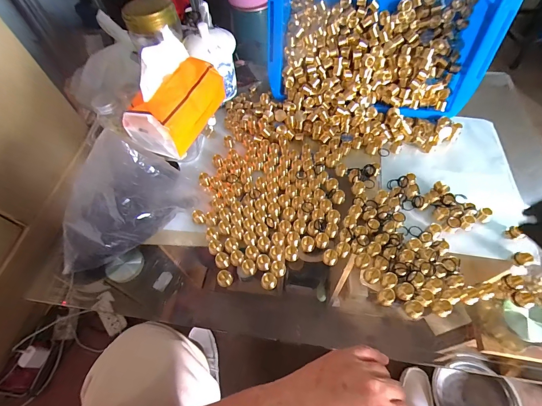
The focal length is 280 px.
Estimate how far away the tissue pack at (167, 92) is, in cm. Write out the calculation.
Endpoints: (195, 57), (136, 144)
Physical size ≈ 16.1 cm
Apparent size = sqrt((195 - 136)^2 + (144 - 57)^2) = 105 px
Depth = focal length * physical size / apparent size = 280 * 16.1 / 105 = 42.9 cm
